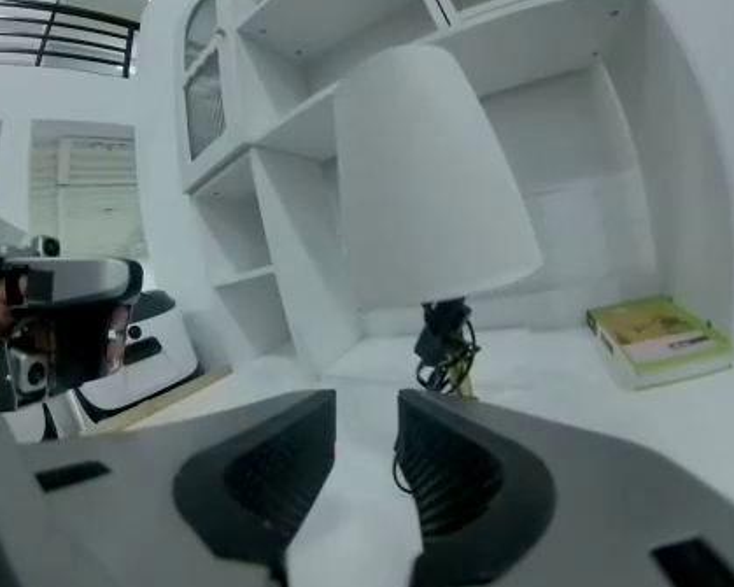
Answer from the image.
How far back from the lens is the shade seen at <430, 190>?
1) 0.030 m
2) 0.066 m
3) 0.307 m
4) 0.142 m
4)

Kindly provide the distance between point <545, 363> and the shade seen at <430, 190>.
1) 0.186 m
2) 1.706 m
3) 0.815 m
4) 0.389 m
4)

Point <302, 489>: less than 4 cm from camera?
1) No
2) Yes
1)

